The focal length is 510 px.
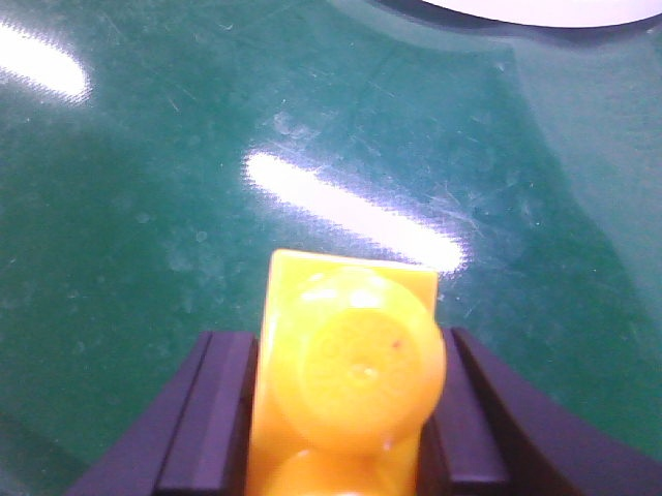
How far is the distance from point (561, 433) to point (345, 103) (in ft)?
1.25

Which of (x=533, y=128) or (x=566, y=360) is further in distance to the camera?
(x=533, y=128)

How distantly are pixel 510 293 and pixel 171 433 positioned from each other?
31.2cm

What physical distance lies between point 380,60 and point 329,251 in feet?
0.66

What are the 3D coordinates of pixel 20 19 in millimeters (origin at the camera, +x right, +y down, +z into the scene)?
(-263, -181, 437)

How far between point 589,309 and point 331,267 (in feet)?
1.04

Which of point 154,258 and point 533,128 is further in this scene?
point 533,128

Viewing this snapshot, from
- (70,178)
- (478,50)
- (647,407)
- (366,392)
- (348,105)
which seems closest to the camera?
(366,392)

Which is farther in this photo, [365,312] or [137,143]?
[137,143]

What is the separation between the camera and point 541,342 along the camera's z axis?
339 millimetres

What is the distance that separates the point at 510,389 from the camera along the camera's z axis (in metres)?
0.09

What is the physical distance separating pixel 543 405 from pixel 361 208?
0.30 m

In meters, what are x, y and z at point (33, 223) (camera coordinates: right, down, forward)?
(-0.194, -0.005, 0.338)

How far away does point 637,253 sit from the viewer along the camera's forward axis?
1.255 feet

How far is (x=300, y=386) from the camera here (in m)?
0.08

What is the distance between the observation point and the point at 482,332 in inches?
13.29

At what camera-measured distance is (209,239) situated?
1.142 ft

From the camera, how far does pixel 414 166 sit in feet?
1.32

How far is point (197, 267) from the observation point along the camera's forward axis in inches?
13.26

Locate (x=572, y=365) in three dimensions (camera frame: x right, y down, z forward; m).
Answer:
(0.156, 0.086, 0.333)

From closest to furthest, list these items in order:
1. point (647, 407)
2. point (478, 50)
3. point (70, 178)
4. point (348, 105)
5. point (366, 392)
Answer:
point (366, 392) < point (647, 407) < point (70, 178) < point (348, 105) < point (478, 50)

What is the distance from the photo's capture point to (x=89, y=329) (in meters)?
0.31

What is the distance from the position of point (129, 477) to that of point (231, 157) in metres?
0.33
